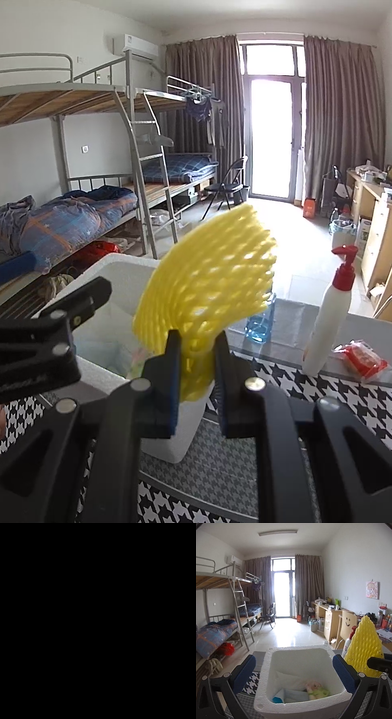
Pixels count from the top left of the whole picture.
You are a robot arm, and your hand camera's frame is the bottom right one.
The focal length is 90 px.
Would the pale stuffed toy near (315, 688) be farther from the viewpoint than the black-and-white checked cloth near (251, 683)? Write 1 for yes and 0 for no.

0

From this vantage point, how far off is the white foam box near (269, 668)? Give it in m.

0.170 meters

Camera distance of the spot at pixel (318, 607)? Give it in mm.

2650 millimeters

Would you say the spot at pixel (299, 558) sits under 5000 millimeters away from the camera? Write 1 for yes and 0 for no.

1

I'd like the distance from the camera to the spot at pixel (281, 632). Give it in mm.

2618 millimeters

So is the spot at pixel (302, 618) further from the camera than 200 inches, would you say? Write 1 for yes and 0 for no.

0

